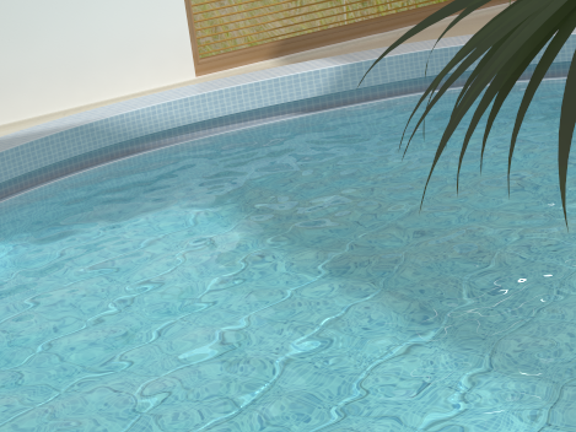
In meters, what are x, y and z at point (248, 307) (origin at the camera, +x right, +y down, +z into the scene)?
(-0.18, 0.42, 5.05)

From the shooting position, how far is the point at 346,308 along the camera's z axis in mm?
4922

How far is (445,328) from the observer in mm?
4637

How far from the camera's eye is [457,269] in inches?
205

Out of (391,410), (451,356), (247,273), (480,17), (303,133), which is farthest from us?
(480,17)

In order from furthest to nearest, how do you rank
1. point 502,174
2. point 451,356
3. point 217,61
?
point 217,61 → point 502,174 → point 451,356

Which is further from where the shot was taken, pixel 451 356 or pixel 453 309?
pixel 453 309

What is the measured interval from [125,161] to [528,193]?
293cm

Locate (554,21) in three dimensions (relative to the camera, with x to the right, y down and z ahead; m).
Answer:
(0.26, -0.19, 1.11)

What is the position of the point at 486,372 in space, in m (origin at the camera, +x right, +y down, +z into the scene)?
(0.74, 0.58, 4.25)

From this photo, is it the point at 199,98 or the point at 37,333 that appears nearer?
the point at 37,333

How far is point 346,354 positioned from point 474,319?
22.7 inches

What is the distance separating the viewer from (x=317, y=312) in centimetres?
492

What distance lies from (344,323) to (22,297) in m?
1.73

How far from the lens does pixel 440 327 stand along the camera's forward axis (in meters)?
4.66

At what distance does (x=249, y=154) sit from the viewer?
746 centimetres

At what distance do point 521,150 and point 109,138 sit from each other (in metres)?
2.78

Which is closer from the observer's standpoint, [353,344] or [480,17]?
[353,344]

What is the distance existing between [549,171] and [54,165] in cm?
329

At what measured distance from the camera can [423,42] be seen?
859 cm

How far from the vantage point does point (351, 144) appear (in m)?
7.37

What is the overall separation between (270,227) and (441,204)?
930 mm

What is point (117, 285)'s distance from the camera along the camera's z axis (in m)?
5.48
